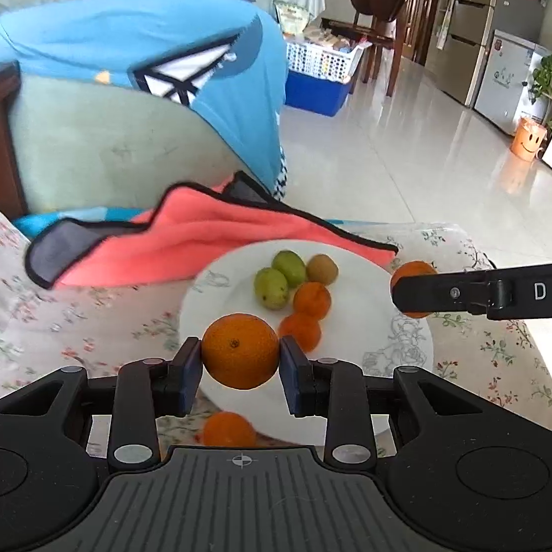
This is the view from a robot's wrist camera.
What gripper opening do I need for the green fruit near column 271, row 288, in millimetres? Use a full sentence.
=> From the image, the width of the green fruit near column 271, row 288 is estimated at 28 millimetres.
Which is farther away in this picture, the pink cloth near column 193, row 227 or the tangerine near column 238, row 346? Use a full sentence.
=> In this photo, of the pink cloth near column 193, row 227 and the tangerine near column 238, row 346, the more distant one is the pink cloth.
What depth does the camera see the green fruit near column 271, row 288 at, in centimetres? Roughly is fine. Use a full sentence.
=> The distance from the camera to the green fruit near column 271, row 288 is 30 centimetres.
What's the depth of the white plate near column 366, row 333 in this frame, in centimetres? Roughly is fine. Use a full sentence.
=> The camera is separated from the white plate near column 366, row 333 by 29 centimetres.
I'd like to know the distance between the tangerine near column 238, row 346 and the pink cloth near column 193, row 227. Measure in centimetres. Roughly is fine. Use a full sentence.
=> The distance from the tangerine near column 238, row 346 to the pink cloth near column 193, row 227 is 21 centimetres.
